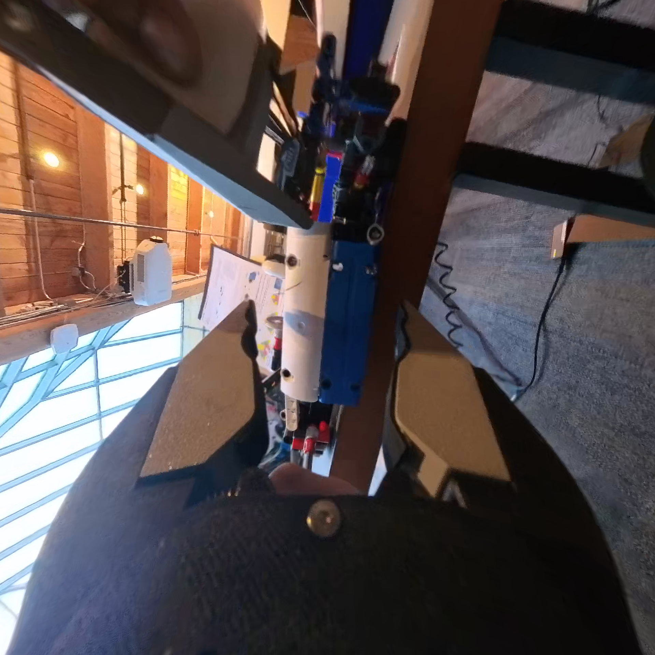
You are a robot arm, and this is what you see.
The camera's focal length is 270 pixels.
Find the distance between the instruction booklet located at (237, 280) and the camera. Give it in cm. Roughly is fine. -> ~86 cm
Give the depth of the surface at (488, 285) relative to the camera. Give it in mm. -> ~1153 mm
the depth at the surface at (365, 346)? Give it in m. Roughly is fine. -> ~0.15 m
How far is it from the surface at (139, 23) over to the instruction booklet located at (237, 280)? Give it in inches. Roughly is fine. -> ~32 in
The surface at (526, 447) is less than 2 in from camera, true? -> no
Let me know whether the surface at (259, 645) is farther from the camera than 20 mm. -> yes
